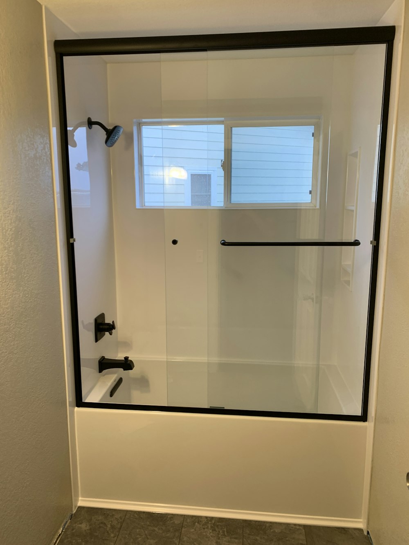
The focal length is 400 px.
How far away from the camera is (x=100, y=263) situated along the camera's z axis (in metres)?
2.44

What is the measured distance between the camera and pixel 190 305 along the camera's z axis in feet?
7.78

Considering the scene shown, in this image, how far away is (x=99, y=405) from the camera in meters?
1.97

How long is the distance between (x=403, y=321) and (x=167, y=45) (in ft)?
5.00

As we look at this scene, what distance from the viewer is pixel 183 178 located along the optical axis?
2.28m

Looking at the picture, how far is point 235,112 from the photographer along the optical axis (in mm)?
2189

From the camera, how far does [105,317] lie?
2514mm

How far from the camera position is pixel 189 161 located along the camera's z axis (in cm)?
224

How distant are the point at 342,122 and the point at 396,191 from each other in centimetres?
58

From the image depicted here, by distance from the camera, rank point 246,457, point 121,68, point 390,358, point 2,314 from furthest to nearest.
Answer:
point 121,68 → point 246,457 → point 390,358 → point 2,314

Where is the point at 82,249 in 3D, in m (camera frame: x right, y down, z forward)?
(-0.65, -0.12, 2.11)

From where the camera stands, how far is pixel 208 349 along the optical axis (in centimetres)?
226

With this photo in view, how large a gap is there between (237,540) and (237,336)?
0.97m

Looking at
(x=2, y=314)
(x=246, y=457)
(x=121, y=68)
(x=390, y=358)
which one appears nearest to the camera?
(x=2, y=314)

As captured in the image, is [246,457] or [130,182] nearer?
[246,457]

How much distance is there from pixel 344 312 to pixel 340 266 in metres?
0.24

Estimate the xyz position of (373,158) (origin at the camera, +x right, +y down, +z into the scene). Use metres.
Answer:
(0.77, -0.52, 1.81)

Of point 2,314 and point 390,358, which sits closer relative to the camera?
point 2,314

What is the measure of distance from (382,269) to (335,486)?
1.04 metres

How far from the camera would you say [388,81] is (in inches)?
64.6

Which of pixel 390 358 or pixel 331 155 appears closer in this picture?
pixel 390 358

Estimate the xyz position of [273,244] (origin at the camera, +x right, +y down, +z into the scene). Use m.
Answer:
(0.37, -0.15, 2.13)

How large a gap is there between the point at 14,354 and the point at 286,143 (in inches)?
65.6
